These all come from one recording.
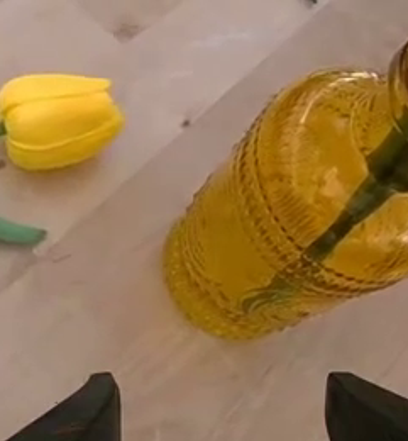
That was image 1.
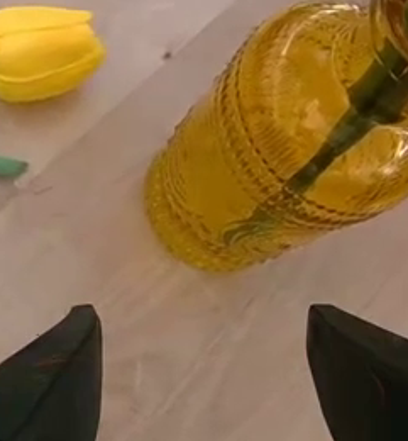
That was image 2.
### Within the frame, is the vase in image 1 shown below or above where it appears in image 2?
Below.

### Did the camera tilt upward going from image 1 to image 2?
No.

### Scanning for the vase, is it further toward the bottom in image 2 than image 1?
No.

